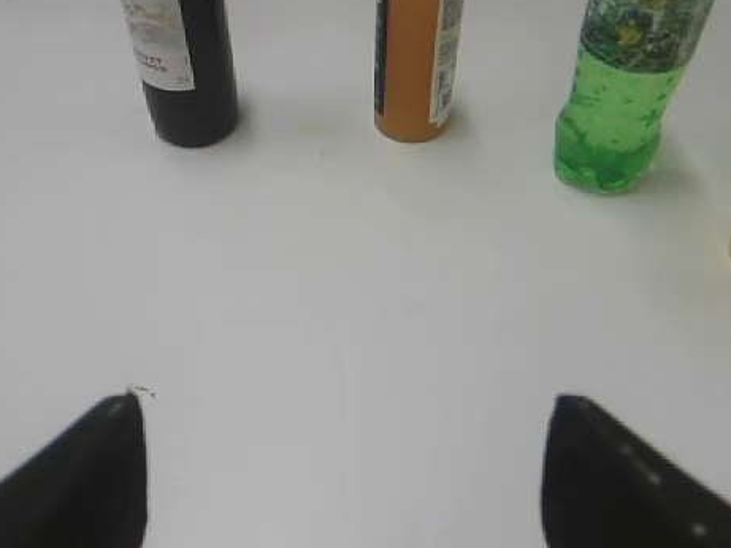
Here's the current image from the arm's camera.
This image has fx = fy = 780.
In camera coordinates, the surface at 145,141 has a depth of 50.9 cm.
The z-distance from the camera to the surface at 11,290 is 42.4 cm.
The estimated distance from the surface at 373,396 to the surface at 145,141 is 24.5 cm.
